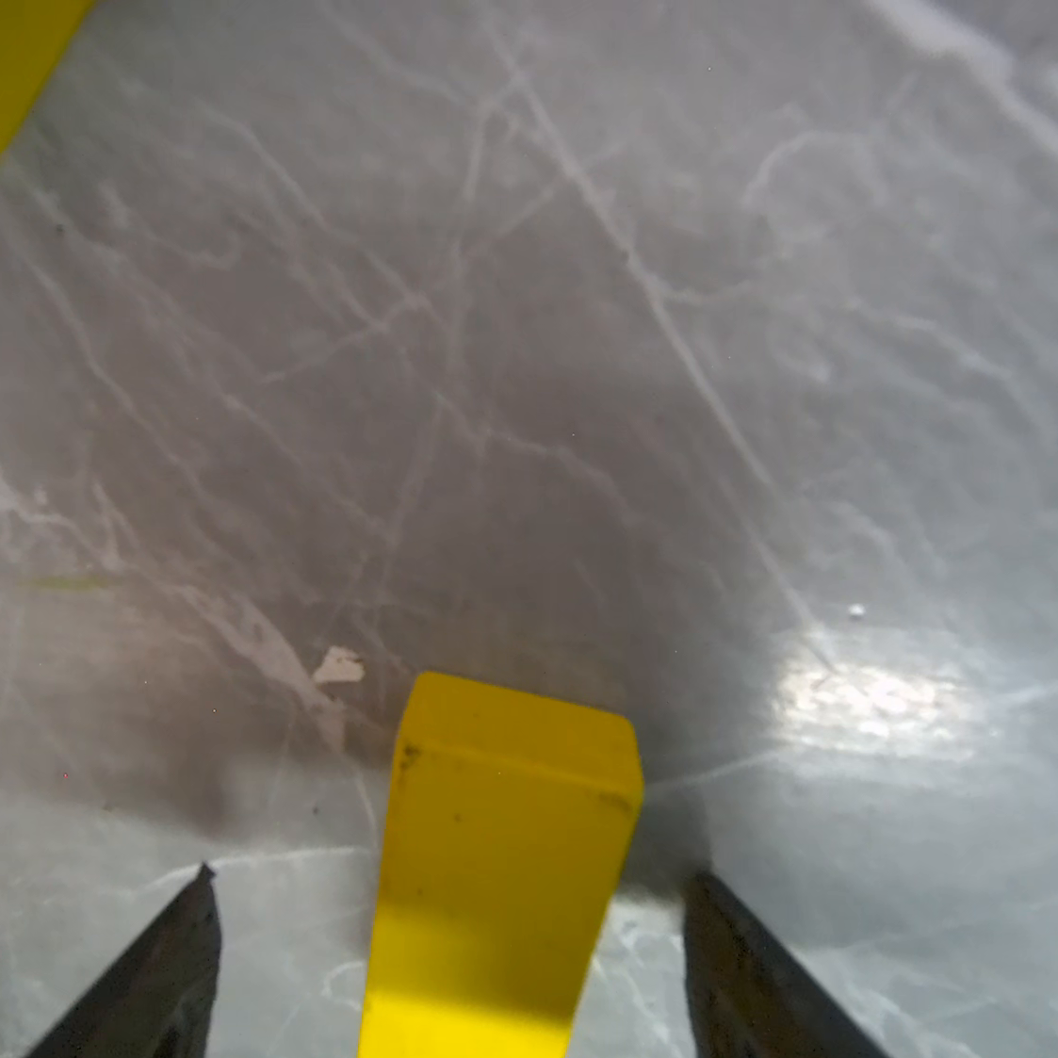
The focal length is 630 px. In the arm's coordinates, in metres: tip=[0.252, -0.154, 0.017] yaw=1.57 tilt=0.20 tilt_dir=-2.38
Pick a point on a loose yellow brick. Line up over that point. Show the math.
Loose yellow brick: at (497, 880)
Going straight down, the gripper lands at: (457, 914)
Offset right in the picture ≈ 0.006 m
Offset up in the picture ≈ 0.015 m
Picture right, in the arm's axes = (cos(yaw), sin(yaw)) = (cos(1.57), sin(1.57)) = (0.001, 1.000)
Picture up, in the arm's axes = (-sin(yaw), cos(yaw)) = (-1.000, 0.001)
Move = offset right * picture right + offset up * picture up = 0.006 * (0.001, 1.000) + 0.015 * (-1.000, 0.001) = (-0.015, 0.006) m
Goal = tip + move = (0.252, -0.154) + (-0.015, 0.006) = (0.237, -0.148) m
Length of the move = sqrt((-0.015)^2 + 0.006^2) = 0.016 m
Already lined up (within 0.02 m)? 0.016 < 0.02, so yes
